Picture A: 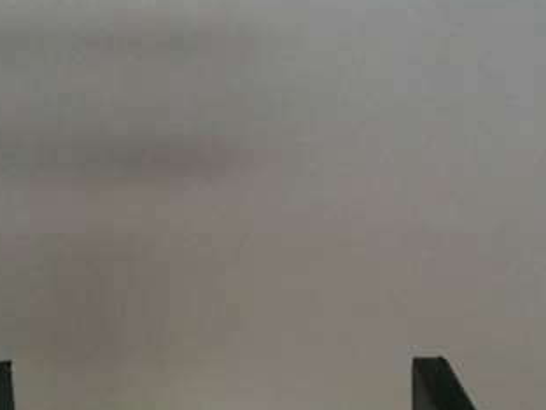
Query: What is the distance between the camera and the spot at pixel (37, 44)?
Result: It's 57.7 centimetres away.
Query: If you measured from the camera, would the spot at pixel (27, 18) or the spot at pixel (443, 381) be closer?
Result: It looks like the spot at pixel (443, 381) is nearer.
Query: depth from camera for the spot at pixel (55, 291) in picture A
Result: Estimated at 66.8 centimetres.
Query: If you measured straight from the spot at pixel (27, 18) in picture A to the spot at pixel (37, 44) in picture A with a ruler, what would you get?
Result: approx 2.4 centimetres
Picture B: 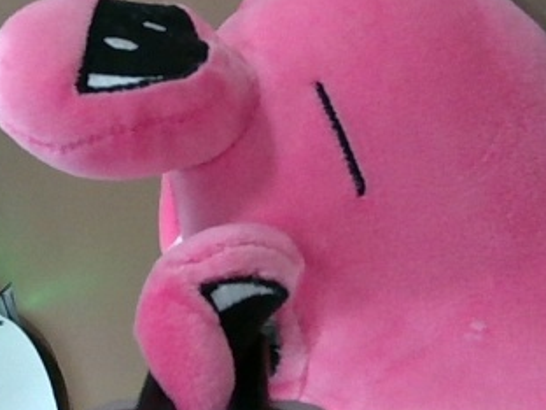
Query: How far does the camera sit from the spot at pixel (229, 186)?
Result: I'd estimate 15.7 centimetres.
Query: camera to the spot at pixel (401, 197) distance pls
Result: The spot at pixel (401, 197) sits about 16.1 centimetres away.
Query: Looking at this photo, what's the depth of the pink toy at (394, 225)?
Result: Around 16.0 centimetres.
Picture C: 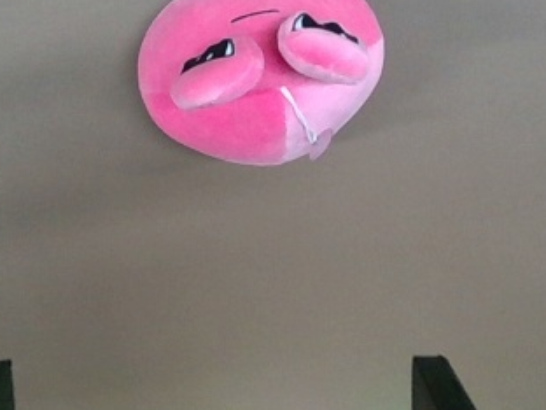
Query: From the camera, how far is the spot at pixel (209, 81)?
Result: Somewhere near 39.4 centimetres.
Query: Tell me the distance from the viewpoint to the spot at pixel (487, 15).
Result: It's roughly 57.1 centimetres from the lens.
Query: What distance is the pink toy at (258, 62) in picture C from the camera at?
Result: It's about 39.6 centimetres away.
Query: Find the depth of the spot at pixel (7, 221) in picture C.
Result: Roughly 63.8 centimetres.
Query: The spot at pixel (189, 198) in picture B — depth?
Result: 15.9 centimetres, roughly.
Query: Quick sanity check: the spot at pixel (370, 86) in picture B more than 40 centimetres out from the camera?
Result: no
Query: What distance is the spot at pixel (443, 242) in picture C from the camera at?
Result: Maybe 65.4 centimetres.
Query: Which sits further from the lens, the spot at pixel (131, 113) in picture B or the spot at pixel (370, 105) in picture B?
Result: The spot at pixel (370, 105) in picture B, by depth.
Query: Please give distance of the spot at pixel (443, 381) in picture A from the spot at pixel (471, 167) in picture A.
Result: Somewhere around 50.0 centimetres.
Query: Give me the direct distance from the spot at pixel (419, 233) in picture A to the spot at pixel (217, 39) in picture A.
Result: I'd say 25.7 centimetres.
